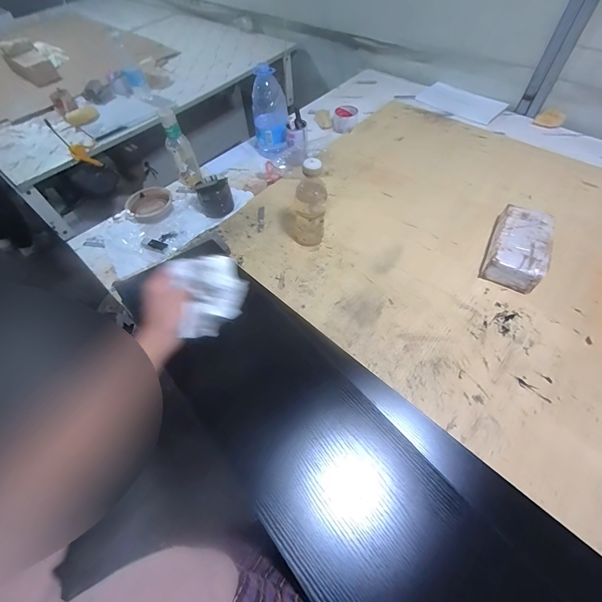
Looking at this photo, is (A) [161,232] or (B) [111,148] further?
(B) [111,148]

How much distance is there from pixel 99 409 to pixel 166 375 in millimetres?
99

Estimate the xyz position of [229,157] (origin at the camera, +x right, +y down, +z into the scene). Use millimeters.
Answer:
(-254, -509, 1090)

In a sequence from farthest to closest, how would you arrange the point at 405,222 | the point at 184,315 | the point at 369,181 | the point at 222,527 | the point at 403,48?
the point at 403,48, the point at 369,181, the point at 405,222, the point at 222,527, the point at 184,315

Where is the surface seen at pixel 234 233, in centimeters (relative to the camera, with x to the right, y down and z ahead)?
(-18.2, -18.4, 84.2)

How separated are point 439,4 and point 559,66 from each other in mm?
493

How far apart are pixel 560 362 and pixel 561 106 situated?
0.972 meters

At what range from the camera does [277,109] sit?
94.2 cm

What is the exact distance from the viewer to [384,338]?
63.2 centimetres

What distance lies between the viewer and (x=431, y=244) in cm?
76.1

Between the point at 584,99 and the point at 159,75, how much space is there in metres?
1.673

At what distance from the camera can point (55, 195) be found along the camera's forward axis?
4.632 ft

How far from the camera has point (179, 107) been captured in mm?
1273

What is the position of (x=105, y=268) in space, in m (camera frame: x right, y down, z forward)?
(-0.527, -0.087, 0.831)

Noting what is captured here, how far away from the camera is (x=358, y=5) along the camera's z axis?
130.2 cm

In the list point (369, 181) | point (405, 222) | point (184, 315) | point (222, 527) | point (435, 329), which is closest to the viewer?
point (184, 315)

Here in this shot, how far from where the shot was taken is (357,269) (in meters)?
0.742

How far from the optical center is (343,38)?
1.423 meters

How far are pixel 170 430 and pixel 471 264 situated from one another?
2.350 feet

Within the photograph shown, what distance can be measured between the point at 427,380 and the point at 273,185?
0.718 m

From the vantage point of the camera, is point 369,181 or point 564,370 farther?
point 369,181

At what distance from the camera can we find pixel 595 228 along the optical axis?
2.535ft
